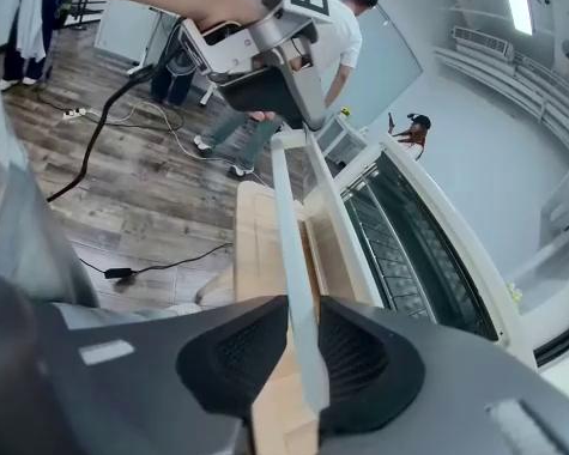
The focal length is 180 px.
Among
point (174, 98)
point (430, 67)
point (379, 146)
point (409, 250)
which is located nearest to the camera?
point (409, 250)

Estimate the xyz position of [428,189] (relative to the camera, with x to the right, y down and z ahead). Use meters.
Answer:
(0.186, -0.046, 0.188)

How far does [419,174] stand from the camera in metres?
0.20

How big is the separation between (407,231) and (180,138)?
1.70 meters

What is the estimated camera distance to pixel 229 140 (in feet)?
5.54

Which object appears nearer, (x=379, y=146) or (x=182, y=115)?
(x=379, y=146)

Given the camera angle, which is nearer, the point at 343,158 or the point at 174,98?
the point at 174,98

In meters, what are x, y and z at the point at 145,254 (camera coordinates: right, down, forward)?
(-0.693, 0.147, 0.800)

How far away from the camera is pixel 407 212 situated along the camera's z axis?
226 millimetres

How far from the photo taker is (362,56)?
1684 mm

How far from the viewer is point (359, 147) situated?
8.105 feet

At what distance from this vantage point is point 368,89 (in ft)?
6.84

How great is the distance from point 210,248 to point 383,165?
0.99 metres

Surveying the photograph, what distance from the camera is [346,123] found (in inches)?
90.63

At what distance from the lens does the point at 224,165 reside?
145.7 cm

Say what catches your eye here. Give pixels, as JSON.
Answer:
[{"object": "door handle", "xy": [290, 228]}]

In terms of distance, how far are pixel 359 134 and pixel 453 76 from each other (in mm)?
1891

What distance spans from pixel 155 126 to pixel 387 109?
329.8cm
